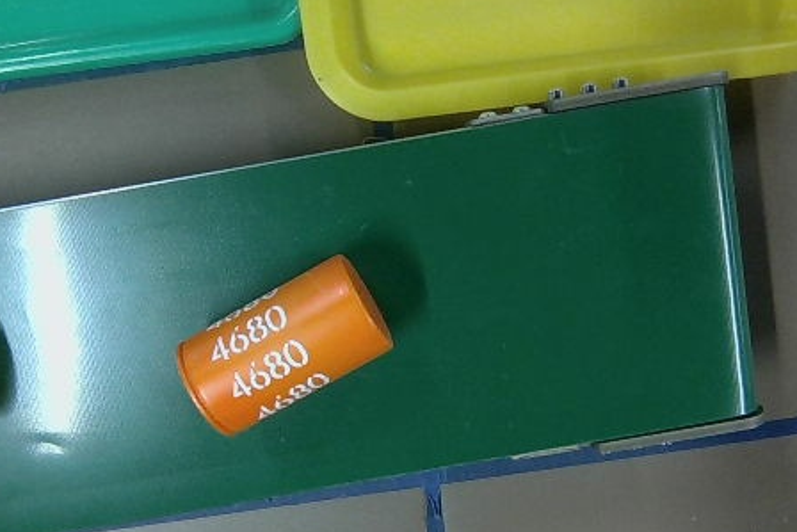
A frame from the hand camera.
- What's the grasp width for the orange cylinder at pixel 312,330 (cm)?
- Probably around 4.8cm.
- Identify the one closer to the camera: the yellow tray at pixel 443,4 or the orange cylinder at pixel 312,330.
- The orange cylinder.
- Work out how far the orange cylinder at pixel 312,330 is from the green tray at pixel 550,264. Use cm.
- Best guess: 11.1cm.
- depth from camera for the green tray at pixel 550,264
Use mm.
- 371mm or so.
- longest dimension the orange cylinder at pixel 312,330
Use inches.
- It comes to about 3.4in.
